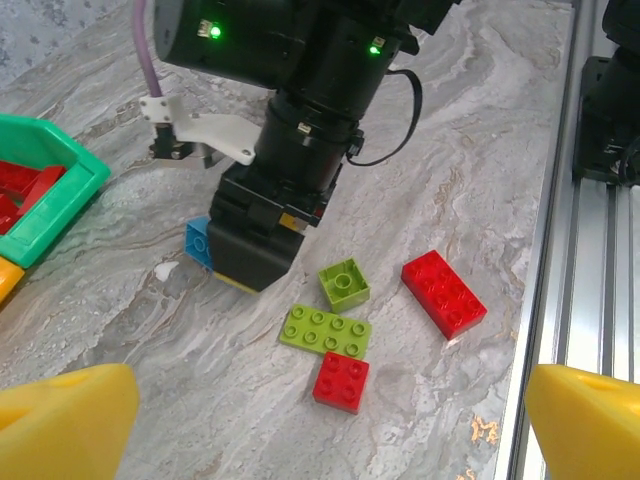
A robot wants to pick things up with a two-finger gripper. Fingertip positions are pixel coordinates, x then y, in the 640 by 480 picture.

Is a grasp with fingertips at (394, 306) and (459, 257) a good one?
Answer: Yes

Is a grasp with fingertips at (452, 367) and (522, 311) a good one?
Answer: No

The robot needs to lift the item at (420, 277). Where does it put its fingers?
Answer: [[412, 312], [468, 280]]

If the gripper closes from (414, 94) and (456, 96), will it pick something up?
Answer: No

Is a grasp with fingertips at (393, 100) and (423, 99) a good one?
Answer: Yes

